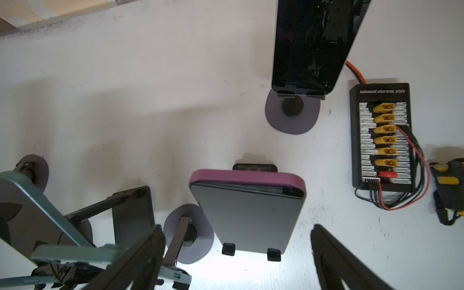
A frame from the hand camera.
* **fingertip line-up move for the purple phone (centimetres; positive means left and down):** (-1, -1)
* **the purple phone depth from viewpoint (centimetres):** 11
